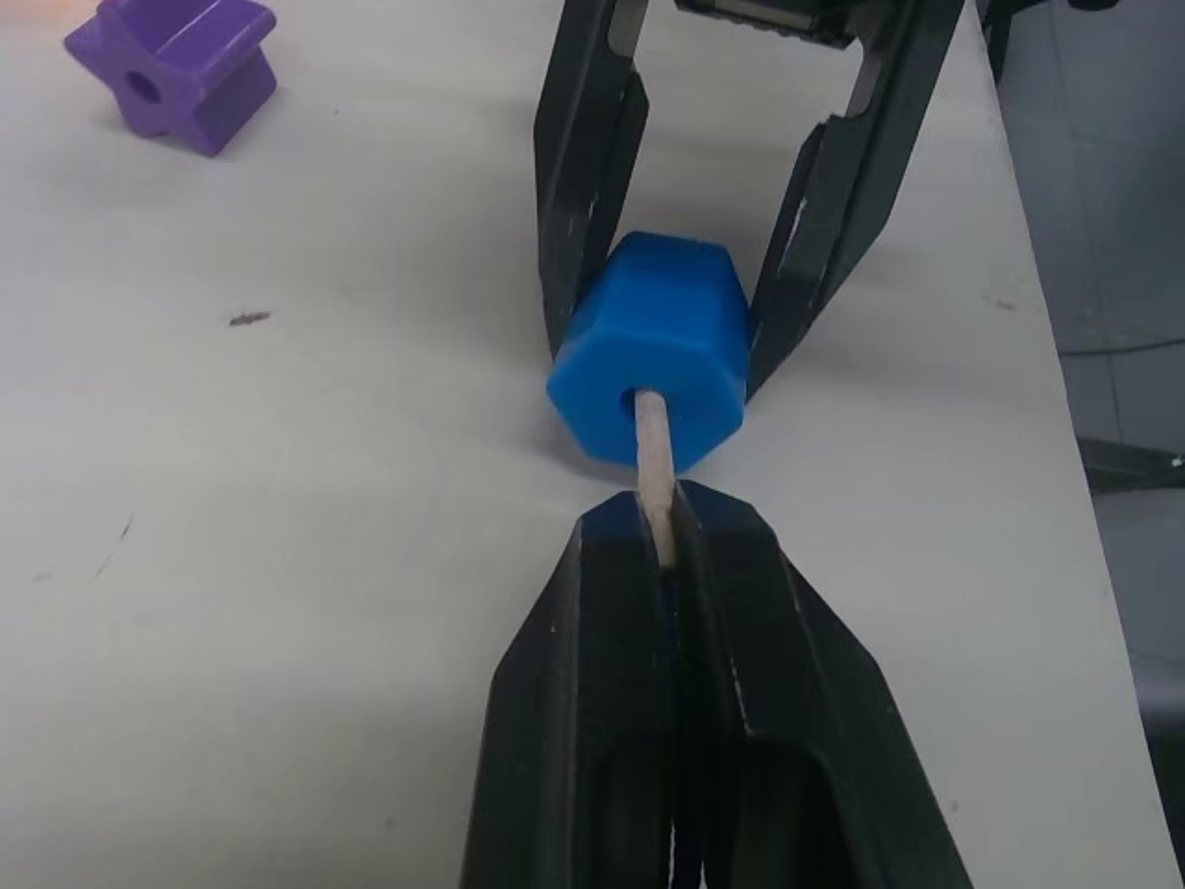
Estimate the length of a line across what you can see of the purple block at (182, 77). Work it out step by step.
Real span ≈ 3.7 cm
Endpoints: (99, 77), (274, 77)
Apparent span = 274 - 99 = 175 px
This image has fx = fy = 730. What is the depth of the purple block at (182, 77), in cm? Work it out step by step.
Depth = focal length · real span / apparent span = 730 · 3.7 / 175 = 15.4 cm
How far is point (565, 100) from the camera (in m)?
0.118
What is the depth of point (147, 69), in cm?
15.0
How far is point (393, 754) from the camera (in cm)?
10.3
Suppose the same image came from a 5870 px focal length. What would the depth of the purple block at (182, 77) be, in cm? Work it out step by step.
Depth = focal length · real span / apparent span = 5870 · 3.7 / 175 = 124.1 cm
